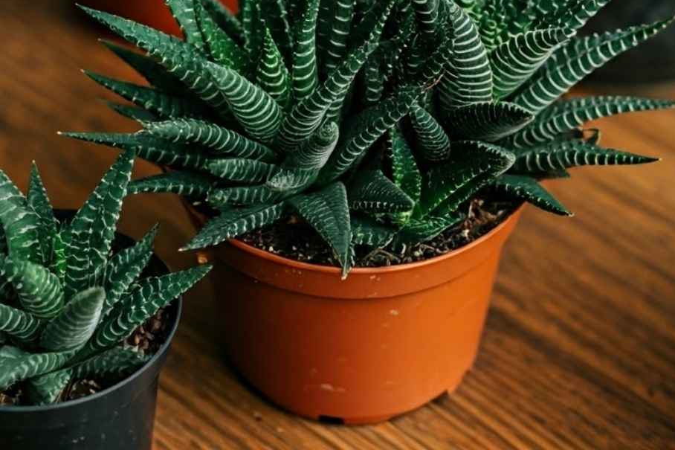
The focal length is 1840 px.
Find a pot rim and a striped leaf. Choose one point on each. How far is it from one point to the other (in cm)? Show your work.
Pot rim: pixel (367, 269), depth ≈ 57.1 cm
Striped leaf: pixel (582, 114), depth ≈ 59.2 cm
Offset in the image plane ≈ 8.4 cm
Depth offset = 59.2 − 57.1 = 2.1 cm
Total distance = √(offset in the image plane² + depth offset²) = √(8.4² + 2.1²) = 8.7 cm
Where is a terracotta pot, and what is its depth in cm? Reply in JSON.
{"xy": [354, 326], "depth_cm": 59.5}
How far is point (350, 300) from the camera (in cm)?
58.5
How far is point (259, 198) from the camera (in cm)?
57.2
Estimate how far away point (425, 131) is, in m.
0.569
